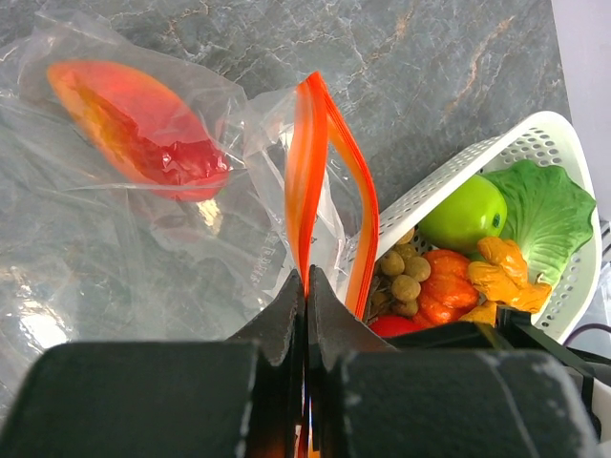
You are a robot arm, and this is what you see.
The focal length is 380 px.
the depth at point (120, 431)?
2.9 cm

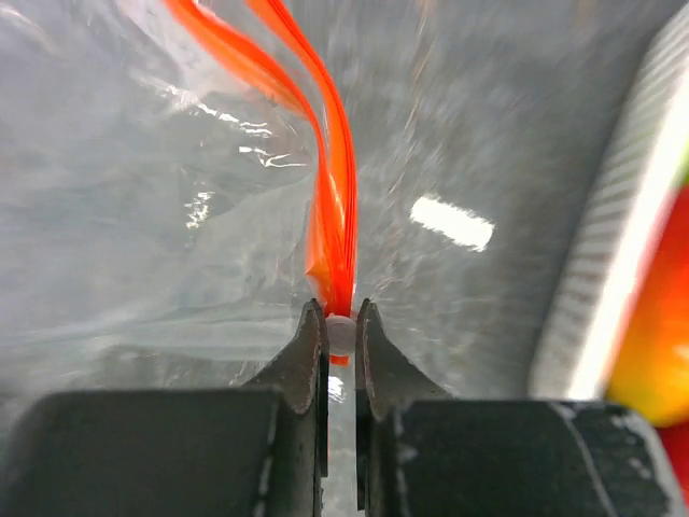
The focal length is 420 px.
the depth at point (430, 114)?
26.4 cm

